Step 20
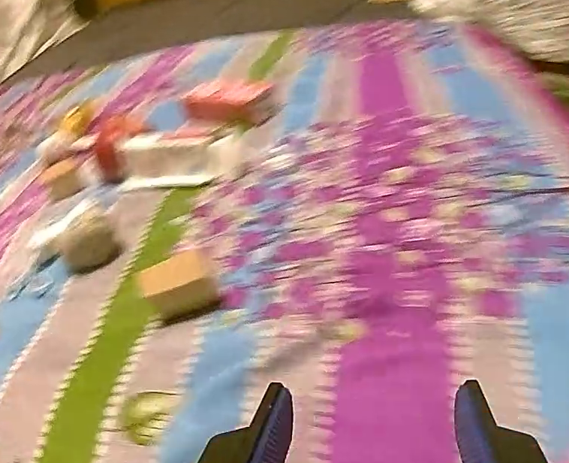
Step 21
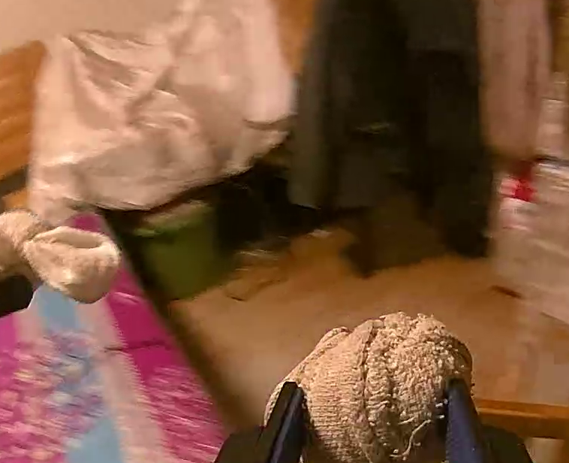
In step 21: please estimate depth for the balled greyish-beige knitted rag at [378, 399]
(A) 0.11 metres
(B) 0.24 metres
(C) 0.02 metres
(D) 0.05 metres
(A) 0.11 metres
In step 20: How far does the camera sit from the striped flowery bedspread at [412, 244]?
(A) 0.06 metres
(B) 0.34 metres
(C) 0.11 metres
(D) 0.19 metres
(B) 0.34 metres
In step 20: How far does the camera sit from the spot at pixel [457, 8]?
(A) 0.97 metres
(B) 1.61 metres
(A) 0.97 metres
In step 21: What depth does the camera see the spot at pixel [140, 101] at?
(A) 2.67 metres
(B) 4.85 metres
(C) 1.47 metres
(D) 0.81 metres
(C) 1.47 metres
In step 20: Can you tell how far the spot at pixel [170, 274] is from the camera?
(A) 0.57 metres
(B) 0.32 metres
(B) 0.32 metres
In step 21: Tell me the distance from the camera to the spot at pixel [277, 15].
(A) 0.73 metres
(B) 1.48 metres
(B) 1.48 metres
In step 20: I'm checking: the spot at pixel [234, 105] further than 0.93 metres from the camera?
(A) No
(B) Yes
(A) No
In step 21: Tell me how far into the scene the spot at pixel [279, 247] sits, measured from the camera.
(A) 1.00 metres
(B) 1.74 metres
(B) 1.74 metres
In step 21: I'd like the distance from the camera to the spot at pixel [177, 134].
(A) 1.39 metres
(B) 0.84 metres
(A) 1.39 metres
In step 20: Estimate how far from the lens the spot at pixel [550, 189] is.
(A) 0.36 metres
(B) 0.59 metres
(A) 0.36 metres
